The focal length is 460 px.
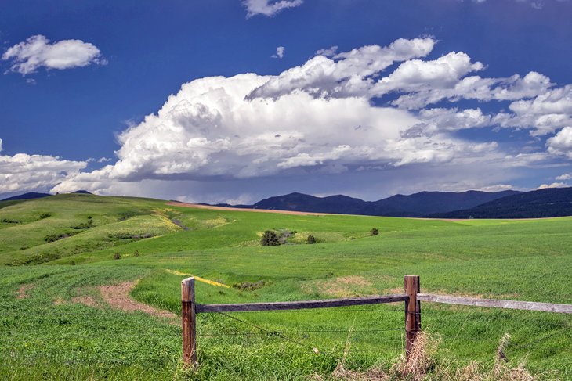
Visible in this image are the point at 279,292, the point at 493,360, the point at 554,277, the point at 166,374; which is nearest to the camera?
the point at 166,374

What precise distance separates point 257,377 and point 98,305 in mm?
19137

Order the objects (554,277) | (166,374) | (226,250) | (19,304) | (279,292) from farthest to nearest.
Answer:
(226,250), (279,292), (554,277), (19,304), (166,374)

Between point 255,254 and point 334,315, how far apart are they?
3617cm

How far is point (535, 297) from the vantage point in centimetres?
2345

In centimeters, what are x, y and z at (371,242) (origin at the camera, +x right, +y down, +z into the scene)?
(1274, 768, 6838)

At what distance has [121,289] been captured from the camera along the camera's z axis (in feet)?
101

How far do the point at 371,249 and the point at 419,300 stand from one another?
46889 mm

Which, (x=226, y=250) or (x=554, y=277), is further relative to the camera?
(x=226, y=250)

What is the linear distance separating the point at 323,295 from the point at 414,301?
21.6m

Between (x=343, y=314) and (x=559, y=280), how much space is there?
13832 mm

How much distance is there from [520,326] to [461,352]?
13.2 ft

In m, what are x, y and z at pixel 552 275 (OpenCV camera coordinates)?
(17.02, 5.45, 29.38)

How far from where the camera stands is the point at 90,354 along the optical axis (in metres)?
10.9

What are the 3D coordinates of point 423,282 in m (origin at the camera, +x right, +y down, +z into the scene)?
(8.91, 5.99, 29.84)

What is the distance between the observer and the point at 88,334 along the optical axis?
50.0ft

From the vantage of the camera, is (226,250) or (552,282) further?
(226,250)

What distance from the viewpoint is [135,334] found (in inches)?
594

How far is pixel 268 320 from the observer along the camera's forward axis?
22906mm

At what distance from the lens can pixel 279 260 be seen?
52.3 metres

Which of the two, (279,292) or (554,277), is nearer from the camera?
(554,277)

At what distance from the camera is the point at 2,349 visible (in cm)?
1144

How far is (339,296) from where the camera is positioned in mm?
29953
